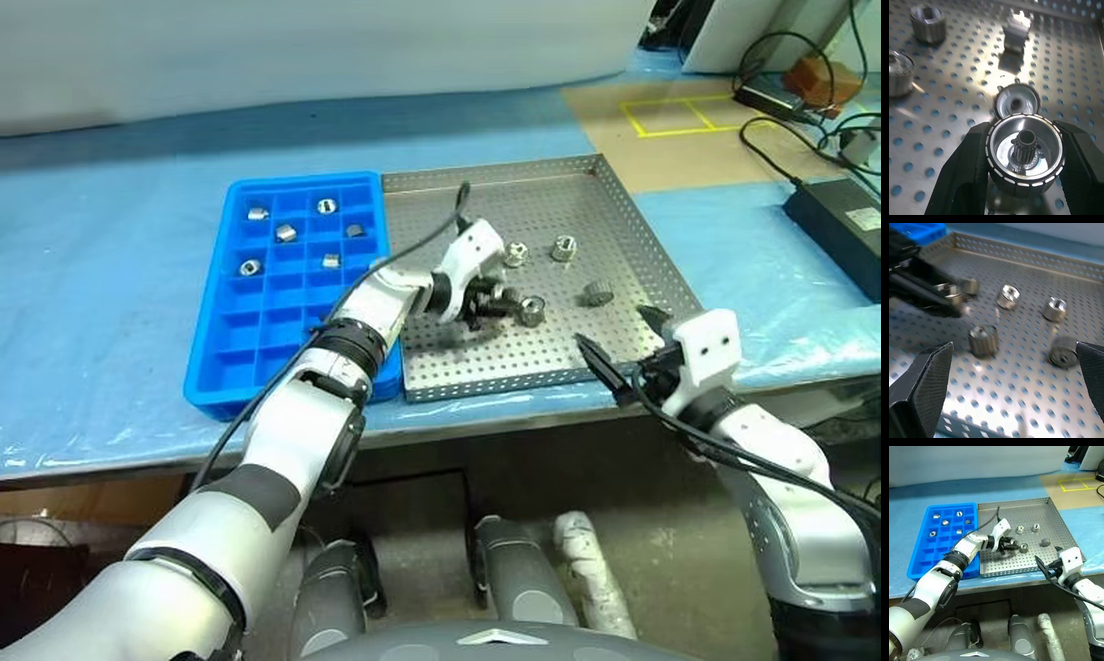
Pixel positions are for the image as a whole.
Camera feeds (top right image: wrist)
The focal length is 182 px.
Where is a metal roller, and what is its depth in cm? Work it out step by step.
Position in the image: (1024, 154)
Edges: (1019, 114), (1031, 196)
Size in pixels = √((1031 − 1019)² + (196 − 114)²) = 83 px
Real size ≈ 4.1 cm
Depth = focal length × real size ÷ size in pixels = 182 × 4.1 ÷ 83 = 9.0 cm
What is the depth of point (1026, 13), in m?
0.26
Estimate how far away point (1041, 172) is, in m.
0.09
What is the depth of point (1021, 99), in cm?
15.0
